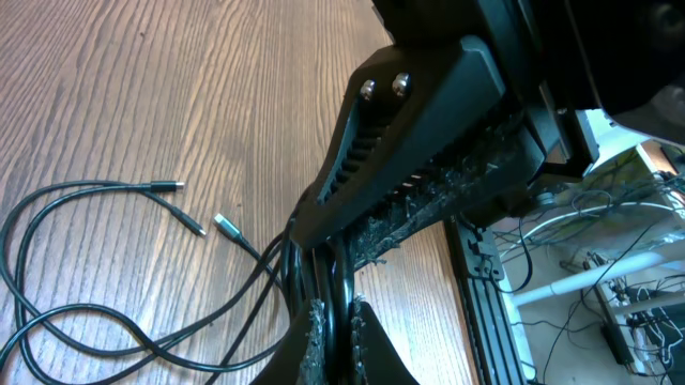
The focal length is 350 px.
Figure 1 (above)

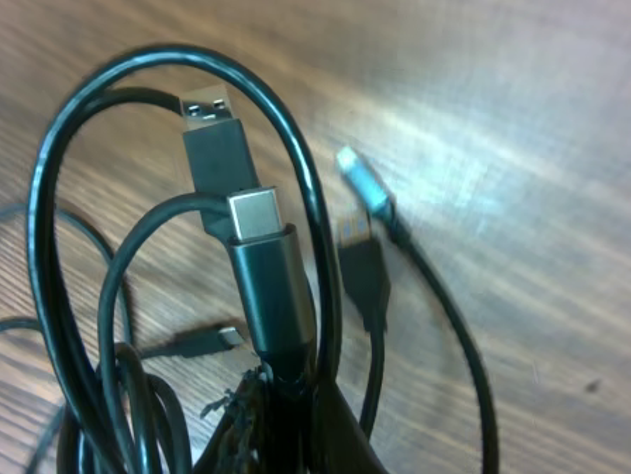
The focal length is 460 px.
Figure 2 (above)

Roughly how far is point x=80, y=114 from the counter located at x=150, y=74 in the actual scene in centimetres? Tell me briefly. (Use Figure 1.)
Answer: Close to 9.3 cm.
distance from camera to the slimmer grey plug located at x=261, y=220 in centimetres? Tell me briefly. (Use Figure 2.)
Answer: About 8.2 cm from the camera.
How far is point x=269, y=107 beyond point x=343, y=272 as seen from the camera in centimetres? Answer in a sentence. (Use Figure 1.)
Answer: Depth difference is 36.2 cm.
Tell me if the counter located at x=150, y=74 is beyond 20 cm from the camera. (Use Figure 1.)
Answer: yes
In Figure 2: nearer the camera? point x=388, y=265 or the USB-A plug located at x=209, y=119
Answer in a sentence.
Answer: The USB-A plug located at x=209, y=119 is nearer.
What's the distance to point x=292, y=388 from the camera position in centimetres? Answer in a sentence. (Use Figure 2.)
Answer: It's roughly 8.2 cm from the lens.
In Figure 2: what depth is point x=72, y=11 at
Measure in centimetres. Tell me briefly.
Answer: 20.7 cm or so.
